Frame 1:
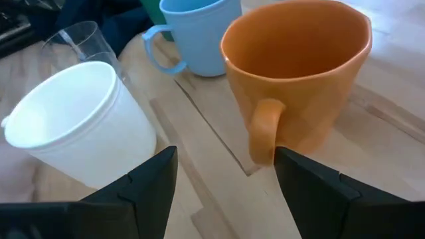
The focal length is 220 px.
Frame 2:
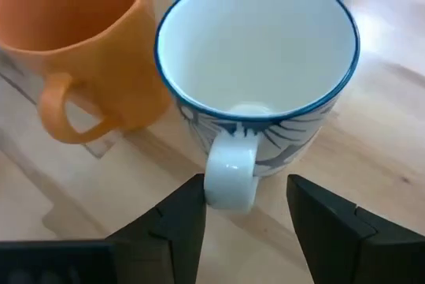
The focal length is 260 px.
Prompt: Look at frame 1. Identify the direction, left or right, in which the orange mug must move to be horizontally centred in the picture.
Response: Left.

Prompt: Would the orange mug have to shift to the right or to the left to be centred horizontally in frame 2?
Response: Right.

